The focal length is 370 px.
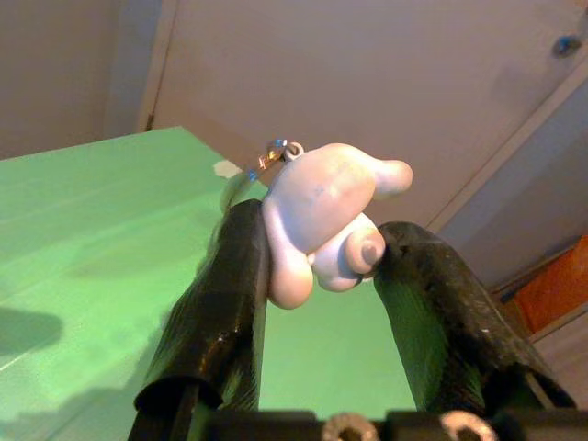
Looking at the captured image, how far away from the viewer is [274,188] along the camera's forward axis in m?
0.094

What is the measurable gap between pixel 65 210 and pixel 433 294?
40.3cm

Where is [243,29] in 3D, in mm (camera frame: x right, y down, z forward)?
(-113, -413, 821)

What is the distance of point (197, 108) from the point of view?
0.910 metres

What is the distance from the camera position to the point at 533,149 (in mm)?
810

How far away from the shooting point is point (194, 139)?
2.027 feet

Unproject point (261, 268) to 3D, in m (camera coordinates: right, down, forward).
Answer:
(-0.006, 0.010, 0.074)

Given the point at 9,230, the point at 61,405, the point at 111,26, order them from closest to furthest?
the point at 61,405 < the point at 9,230 < the point at 111,26

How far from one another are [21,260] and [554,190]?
3.201 ft

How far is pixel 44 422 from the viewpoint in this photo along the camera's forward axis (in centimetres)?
24.1

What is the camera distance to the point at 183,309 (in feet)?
0.206

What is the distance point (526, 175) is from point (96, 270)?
0.872 metres

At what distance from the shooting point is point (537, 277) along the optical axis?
3.102ft

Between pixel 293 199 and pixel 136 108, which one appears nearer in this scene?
pixel 293 199

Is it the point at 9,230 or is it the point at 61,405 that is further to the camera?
the point at 9,230

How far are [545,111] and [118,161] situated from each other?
0.808 meters

